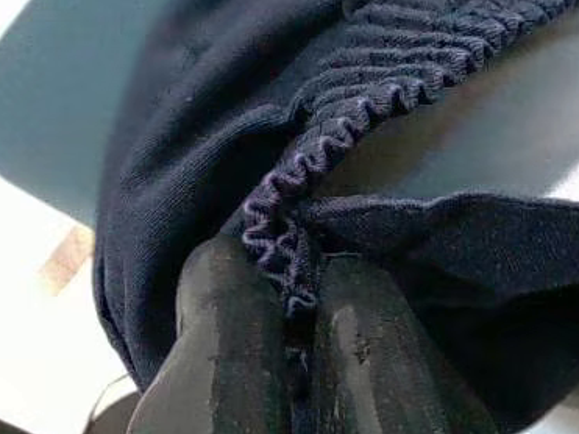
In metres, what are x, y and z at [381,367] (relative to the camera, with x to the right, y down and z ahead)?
(0.009, 0.015, 0.065)

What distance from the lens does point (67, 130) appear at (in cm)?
27.7

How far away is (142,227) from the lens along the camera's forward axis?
116 millimetres

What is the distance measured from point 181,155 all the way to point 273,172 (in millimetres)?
33

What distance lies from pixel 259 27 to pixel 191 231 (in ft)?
0.138

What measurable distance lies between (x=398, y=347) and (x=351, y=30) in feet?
0.214

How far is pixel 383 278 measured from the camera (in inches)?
3.20

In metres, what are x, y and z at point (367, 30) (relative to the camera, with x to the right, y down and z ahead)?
(0.013, -0.032, 0.110)

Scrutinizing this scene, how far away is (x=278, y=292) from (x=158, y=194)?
4.1 centimetres

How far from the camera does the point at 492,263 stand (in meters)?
0.091

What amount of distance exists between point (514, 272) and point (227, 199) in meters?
0.047

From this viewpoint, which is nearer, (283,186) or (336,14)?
(283,186)

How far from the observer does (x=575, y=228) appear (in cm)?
8.5

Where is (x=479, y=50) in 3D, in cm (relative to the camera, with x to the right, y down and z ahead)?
(2.9, -2.6, 10.0)

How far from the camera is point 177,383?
0.064m

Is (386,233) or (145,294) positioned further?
(145,294)

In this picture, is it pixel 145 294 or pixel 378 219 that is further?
pixel 145 294

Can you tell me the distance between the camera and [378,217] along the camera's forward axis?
9.2 cm

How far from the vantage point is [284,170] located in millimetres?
94

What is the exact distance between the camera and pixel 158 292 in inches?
4.54
